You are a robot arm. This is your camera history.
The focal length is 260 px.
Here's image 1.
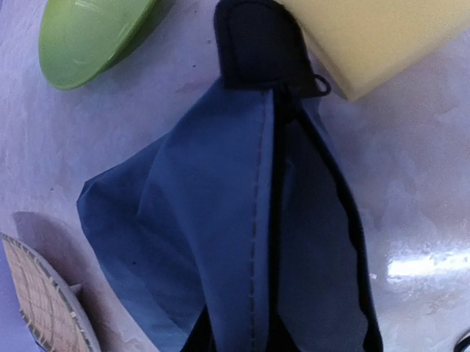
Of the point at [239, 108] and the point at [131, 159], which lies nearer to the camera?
the point at [239, 108]
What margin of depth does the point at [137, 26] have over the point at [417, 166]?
1.0 inches
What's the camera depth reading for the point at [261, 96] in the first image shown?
3.1 inches
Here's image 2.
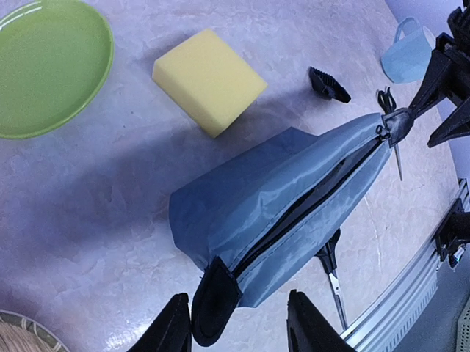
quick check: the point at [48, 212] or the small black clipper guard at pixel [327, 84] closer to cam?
the point at [48, 212]
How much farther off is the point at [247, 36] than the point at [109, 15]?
2.6 inches
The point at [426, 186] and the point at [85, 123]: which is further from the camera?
the point at [426, 186]
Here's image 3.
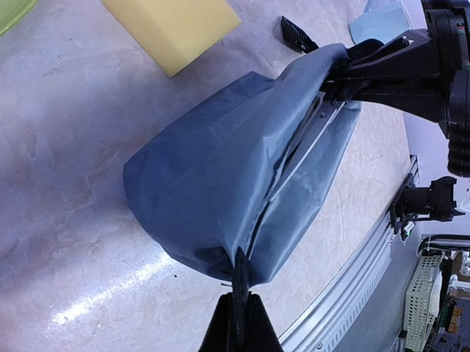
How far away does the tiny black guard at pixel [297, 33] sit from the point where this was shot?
9.9 inches
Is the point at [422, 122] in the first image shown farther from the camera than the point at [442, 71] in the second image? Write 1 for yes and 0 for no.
0
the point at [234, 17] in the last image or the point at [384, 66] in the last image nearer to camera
the point at [384, 66] in the last image
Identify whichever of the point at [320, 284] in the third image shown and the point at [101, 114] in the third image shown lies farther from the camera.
the point at [320, 284] in the third image shown
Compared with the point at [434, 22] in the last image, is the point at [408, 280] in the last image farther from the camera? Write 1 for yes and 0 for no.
1
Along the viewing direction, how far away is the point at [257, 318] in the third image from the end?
2.6 inches
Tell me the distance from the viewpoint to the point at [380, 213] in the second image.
12.9 inches
